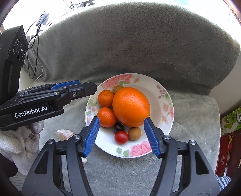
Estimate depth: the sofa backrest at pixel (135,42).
0.150m
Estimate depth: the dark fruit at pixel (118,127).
0.168m
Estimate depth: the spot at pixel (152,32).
0.124m
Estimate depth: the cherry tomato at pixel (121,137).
0.150m
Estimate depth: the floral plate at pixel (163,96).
0.180m
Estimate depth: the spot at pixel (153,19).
0.103m
